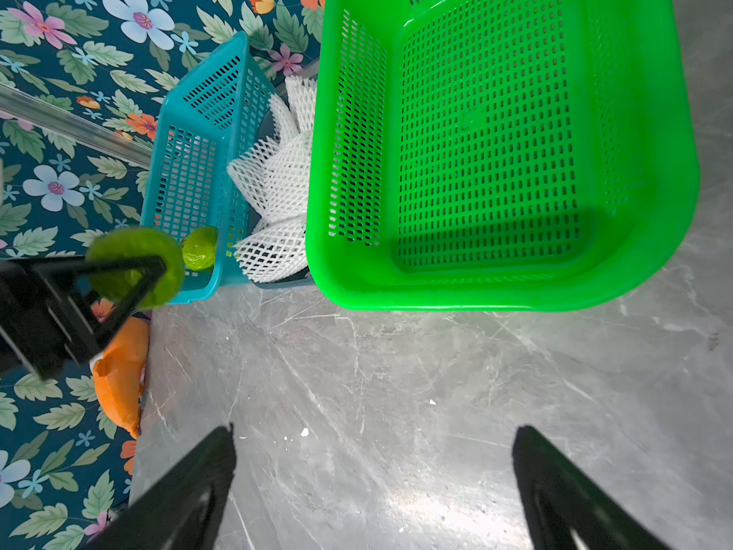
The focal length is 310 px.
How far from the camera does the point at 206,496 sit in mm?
85

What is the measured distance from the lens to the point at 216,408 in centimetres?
50.5

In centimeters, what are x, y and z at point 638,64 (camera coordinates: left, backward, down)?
(-15.6, -17.4, -11.3)

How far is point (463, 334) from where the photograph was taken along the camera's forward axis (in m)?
0.295

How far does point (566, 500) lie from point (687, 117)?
18.8 centimetres

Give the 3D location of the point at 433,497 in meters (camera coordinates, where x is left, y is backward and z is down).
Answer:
(-0.062, -0.289, 0.191)

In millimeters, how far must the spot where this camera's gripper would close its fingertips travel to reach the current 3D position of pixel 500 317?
219

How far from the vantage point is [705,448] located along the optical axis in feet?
0.653

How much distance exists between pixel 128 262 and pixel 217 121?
1.423 ft

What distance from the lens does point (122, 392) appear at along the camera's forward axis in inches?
23.73

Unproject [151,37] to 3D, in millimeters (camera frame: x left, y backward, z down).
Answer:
(342, -480, -352)

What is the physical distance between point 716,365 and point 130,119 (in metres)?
0.927

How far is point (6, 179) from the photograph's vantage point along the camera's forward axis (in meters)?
0.577

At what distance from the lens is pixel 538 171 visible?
0.277 m

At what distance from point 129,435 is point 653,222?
37.24 inches

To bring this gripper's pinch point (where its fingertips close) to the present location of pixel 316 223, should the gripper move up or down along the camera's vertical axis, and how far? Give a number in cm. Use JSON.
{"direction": "up", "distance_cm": 9.5}

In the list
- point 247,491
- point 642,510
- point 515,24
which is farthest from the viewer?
point 247,491

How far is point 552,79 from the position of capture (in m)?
0.280

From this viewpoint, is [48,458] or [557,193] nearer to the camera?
[557,193]

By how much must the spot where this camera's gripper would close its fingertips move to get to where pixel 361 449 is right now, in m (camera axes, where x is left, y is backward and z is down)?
(0.005, -0.243, 0.129)

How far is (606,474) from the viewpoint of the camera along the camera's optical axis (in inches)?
8.83

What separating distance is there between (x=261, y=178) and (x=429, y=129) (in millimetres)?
206

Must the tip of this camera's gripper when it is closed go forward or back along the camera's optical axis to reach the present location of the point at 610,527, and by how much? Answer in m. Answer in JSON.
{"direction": "back", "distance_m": 0.035}

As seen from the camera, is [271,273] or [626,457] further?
[271,273]

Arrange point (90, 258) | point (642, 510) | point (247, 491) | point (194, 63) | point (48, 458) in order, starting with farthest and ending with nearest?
point (48, 458) → point (194, 63) → point (247, 491) → point (90, 258) → point (642, 510)

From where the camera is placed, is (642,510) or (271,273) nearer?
(642,510)

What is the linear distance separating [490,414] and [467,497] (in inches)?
2.77
